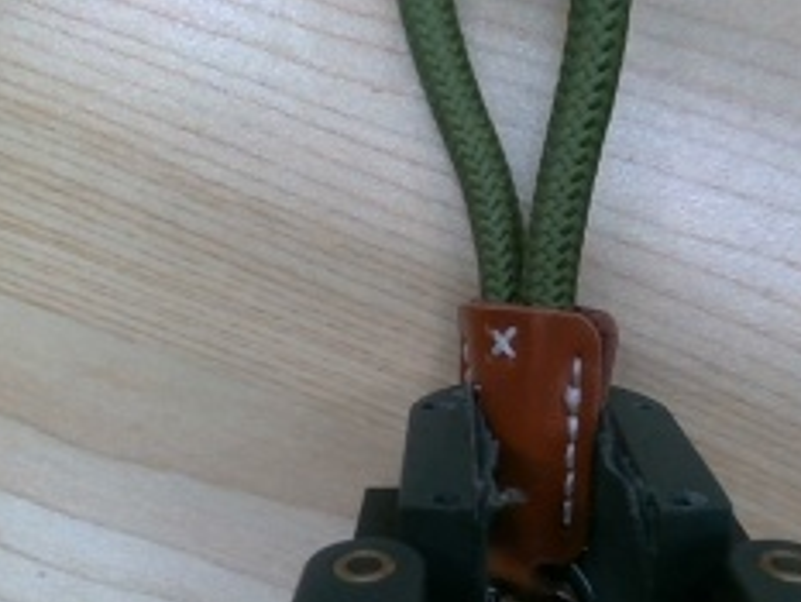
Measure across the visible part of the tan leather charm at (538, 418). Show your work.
Actual size ≈ 3.0 cm
Endpoints: (538, 311), (538, 565)
Size in pixels = 565 - 311 = 254 px
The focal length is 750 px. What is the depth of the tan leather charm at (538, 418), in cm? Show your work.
Depth = focal length · actual size / size in pixels = 750 · 3.0 / 254 = 8.9 cm
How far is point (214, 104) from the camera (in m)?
0.11
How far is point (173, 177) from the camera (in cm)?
11.1
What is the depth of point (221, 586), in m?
0.12
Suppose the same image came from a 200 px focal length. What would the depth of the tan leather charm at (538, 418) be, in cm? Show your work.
Depth = focal length · actual size / size in pixels = 200 · 3.0 / 254 = 2.4 cm
